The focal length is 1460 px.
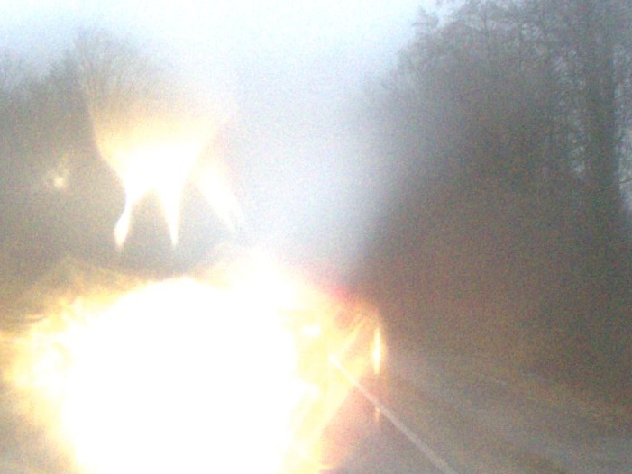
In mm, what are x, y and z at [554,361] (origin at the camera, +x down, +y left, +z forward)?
(3458, -6915, 42231)

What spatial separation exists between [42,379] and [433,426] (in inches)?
677

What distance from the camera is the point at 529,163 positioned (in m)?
38.5

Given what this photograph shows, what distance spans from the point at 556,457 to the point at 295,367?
31.7ft

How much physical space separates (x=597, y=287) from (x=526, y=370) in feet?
16.9

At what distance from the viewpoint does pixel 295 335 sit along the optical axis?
24.9 m

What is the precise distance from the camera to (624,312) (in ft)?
123

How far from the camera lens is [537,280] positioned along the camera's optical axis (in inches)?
2159

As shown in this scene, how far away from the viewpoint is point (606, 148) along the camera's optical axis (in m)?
38.0

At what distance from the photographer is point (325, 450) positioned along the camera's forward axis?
81.8 feet

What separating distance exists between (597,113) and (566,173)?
1667 millimetres

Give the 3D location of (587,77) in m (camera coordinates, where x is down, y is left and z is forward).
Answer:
(-3.92, -7.05, 38.04)

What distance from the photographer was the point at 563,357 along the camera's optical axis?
41.9 m

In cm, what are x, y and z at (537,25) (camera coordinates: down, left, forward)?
(-534, -589, 3894)

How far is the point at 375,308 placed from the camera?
34981 mm

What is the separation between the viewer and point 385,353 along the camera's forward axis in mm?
34920
